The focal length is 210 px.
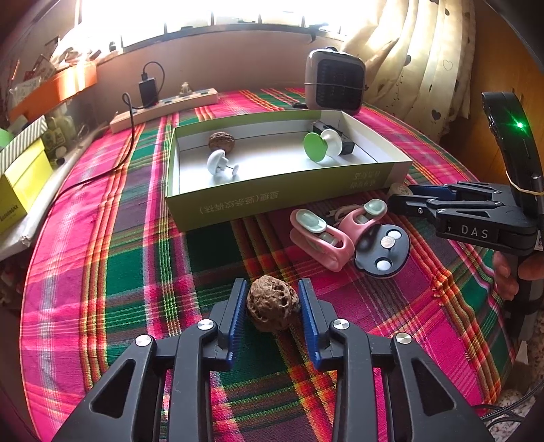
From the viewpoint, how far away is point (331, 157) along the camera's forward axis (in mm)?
232

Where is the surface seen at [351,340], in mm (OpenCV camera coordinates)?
(29, 40, 66)

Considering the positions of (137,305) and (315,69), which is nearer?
(137,305)

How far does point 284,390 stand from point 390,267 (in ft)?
0.325

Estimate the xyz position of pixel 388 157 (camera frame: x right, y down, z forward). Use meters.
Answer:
(0.141, -0.089, 0.214)

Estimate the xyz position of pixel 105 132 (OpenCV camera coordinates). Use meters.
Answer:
(-0.400, -0.237, 0.341)

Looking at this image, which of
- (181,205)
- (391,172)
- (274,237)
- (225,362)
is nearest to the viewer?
(225,362)

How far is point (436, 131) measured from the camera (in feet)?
2.117

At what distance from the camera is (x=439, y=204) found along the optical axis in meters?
0.117

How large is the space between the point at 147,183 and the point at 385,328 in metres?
0.254

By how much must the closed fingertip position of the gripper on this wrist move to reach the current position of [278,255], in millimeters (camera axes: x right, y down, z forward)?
(5, -18, 14)

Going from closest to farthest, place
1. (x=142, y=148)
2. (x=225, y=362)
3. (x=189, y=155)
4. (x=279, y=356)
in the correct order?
(x=225, y=362)
(x=279, y=356)
(x=189, y=155)
(x=142, y=148)

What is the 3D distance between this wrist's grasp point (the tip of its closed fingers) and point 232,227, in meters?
0.056

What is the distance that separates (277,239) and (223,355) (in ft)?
0.326

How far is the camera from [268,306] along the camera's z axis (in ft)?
0.318

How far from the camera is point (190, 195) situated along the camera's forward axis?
12.8cm

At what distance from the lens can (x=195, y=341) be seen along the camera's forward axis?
65 mm

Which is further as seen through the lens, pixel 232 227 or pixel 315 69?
pixel 315 69

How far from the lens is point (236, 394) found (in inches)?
3.38

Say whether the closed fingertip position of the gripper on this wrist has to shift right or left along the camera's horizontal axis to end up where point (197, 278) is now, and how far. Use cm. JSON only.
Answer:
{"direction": "left", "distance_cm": 4.9}

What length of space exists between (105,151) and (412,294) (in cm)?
45.5

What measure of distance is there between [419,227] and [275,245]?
0.144 m

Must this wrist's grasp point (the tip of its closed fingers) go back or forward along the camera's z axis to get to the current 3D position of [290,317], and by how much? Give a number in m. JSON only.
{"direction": "back", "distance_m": 0.028}

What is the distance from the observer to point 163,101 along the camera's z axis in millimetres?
363

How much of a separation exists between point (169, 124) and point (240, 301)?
353 millimetres

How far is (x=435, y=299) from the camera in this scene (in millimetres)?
120
